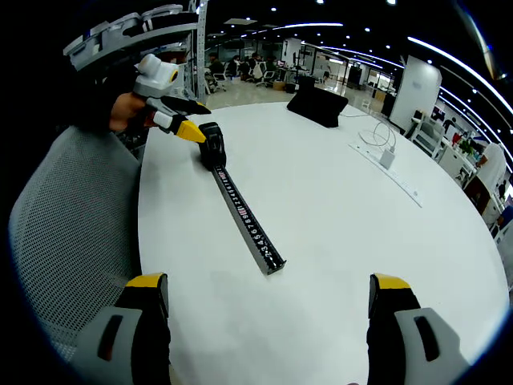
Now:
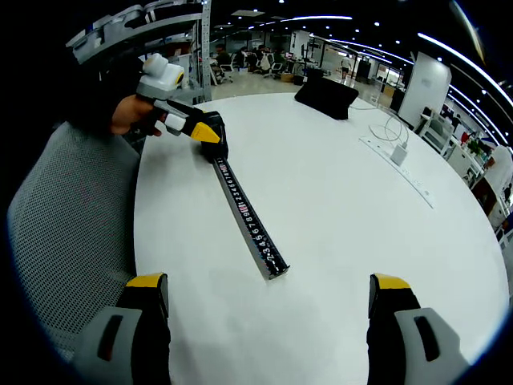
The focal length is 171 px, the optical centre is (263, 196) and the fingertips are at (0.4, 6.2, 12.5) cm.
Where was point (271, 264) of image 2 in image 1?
[269, 260]
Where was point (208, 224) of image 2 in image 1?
[209, 226]
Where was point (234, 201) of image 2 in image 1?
[233, 205]
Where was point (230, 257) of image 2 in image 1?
[231, 256]
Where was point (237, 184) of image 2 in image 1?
[236, 189]
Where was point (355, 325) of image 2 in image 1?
[353, 324]
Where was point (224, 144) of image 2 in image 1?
[223, 153]
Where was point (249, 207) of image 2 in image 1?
[248, 210]
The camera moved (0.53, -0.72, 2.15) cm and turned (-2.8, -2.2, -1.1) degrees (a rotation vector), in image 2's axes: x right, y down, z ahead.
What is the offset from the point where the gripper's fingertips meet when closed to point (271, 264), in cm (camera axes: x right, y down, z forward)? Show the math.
Match in image 1: (269, 260)
Lens distortion: small
Without the rotation = (269, 260) rotated by (2.8, 2.2, 1.1) degrees = (274, 251)
Disparity in y = 251 - 264 = -13 px
Pixels from centre = 251 - 196 = 55 px
Depth = (focal length * move down - pixels from centre * move ahead) / disparity = (171 * (-0.72) - 55 * 2.15) / (-13) = (-123.12 - 118.25) / (-13) = -241.37 / (-13) = 18.6 cm
Right of the camera ~ 0.9 cm
Down from the camera ~ 7.8 cm
From the fingertips = (right, down, depth) - fingertips = (0.9, 7.8, 18.6) - (0.4, 6.2, 12.5) = (0.5, 1.6, 6.1) cm
Would the fingertips close on that exact spot? no
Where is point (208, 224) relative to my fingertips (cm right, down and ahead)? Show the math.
Match in image 1: (209, 226)
Lens distortion: small
Without the rotation = (209, 226) rotated by (2.8, 2.2, 1.1) degrees = (216, 216)
Disparity in x = 216 - 208 = 8 px, too small to triangulate
Depth by eye ~ 22.6 cm
Right of the camera ~ -7.7 cm
Down from the camera ~ 3.8 cm
From the fingertips = (right, down, depth) - fingertips = (-7.7, 3.8, 22.6) - (0.4, 6.2, 12.5) = (-8.1, -2.4, 10.1) cm
Would the fingertips close on that exact spot? no
